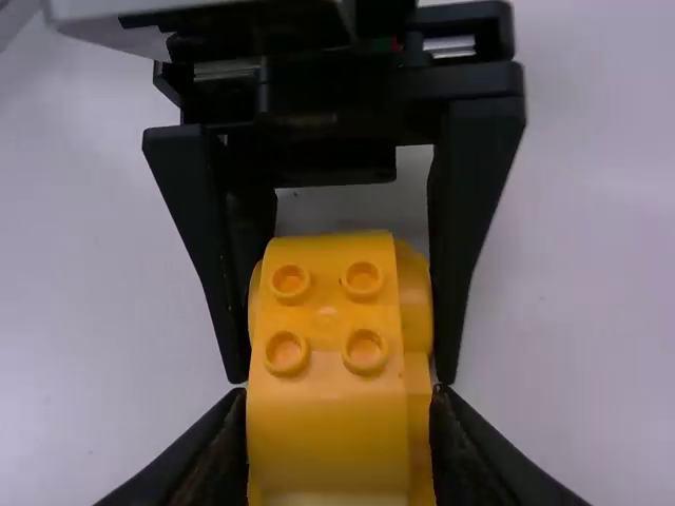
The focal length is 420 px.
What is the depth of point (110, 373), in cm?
15.1
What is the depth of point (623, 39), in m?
0.23
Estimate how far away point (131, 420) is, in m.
0.14
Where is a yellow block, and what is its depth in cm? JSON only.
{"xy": [339, 397], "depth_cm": 8.4}
